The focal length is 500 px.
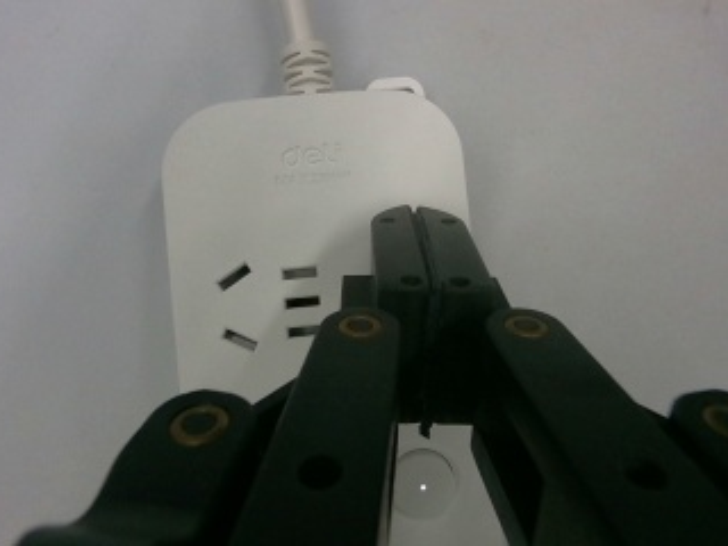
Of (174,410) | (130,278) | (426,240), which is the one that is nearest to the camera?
(174,410)

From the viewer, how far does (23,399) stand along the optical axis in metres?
0.14

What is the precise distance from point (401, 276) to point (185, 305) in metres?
0.05

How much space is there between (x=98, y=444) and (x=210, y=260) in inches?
2.79

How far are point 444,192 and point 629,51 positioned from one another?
3.39 inches

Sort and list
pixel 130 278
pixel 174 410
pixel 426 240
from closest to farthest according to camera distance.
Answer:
pixel 174 410 → pixel 426 240 → pixel 130 278

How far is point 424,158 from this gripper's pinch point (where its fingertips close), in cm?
2.9

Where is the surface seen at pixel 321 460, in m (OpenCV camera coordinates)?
(-0.005, 0.020, 0.054)

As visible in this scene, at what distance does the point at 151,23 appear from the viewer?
14.4 centimetres

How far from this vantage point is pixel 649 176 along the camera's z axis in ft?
0.48

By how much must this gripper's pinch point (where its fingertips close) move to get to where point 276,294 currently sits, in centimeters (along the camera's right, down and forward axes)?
(-3.3, 0.3, 0.1)

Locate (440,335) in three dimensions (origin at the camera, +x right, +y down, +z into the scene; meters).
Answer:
(0.013, 0.010, 0.082)

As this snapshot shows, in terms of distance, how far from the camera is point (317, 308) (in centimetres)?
11.2

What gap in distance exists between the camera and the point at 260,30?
14.5 cm

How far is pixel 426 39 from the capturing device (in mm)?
146

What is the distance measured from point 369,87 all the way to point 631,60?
81 mm

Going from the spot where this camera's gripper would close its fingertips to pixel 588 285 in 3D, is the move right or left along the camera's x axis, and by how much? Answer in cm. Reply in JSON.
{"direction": "right", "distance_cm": 5.4}

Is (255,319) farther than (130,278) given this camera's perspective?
No

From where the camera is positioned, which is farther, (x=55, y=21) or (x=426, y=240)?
(x=55, y=21)

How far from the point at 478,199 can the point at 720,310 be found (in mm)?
81

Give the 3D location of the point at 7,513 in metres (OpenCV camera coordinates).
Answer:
(-0.099, 0.067, 0.139)

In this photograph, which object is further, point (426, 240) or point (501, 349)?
point (426, 240)

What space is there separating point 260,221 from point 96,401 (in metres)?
0.08

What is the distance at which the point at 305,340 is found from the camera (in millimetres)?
112

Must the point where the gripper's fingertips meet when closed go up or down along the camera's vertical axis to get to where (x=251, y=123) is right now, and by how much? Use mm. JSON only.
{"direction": "up", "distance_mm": 36}

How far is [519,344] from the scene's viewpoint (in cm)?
7.2

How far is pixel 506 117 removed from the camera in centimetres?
14.6
